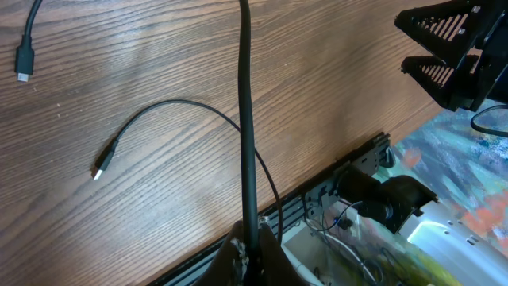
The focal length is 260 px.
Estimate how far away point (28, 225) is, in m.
0.283
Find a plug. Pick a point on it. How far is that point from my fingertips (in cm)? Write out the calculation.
Where the fingertips would meet: at (252, 234), depth ≈ 9.5 cm
Plug: at (25, 55), depth ≈ 23.4 cm
Forward = object depth − fingertip depth = 23.4 − 9.5 = 13.9 cm
Right of the fingertips ≈ -20.9 cm
Down from the fingertips ≈ -11.4 cm
Distance = √(forward² + right² + down²) = √(13.9² + (-20.9)² + (-11.4)²) = 27.6 cm
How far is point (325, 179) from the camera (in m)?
0.480
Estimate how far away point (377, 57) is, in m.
0.480
